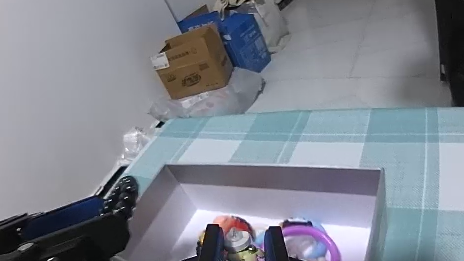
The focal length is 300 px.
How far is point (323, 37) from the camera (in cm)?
153.3
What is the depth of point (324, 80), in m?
1.20
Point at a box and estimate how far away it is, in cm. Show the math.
Position in the image: (193, 63)
Endpoints: (159, 77), (225, 51)
Size in pixels = √((225 − 159)² + (77 − 51)²) = 71 px
Physical size ≈ 28.7 cm
Depth = focal length × physical size / size in pixels = 300 × 28.7 / 71 = 121.3 cm
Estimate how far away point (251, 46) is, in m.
1.36
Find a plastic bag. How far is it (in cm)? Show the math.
Position in the image: (232, 99)
Endpoints: (165, 121), (262, 80)
Size in pixels = √((262 − 165)² + (121 − 80)²) = 105 px
Physical size ≈ 44.4 cm
Depth = focal length × physical size / size in pixels = 300 × 44.4 / 105 = 126.9 cm
